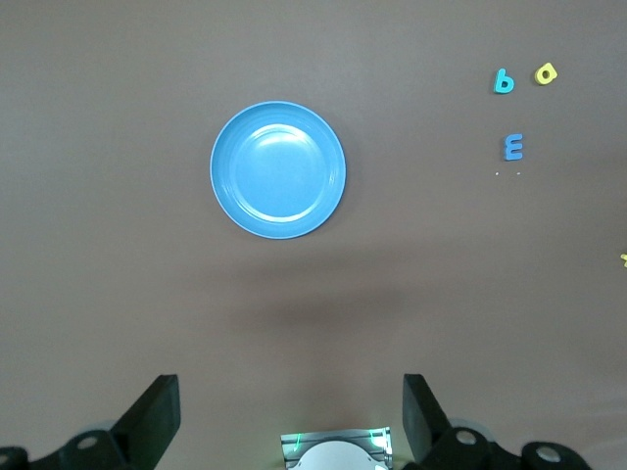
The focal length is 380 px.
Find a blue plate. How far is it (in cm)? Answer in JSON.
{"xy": [277, 168], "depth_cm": 56.8}
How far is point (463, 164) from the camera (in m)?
0.567
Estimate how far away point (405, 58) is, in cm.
53.8
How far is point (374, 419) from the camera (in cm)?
66.0
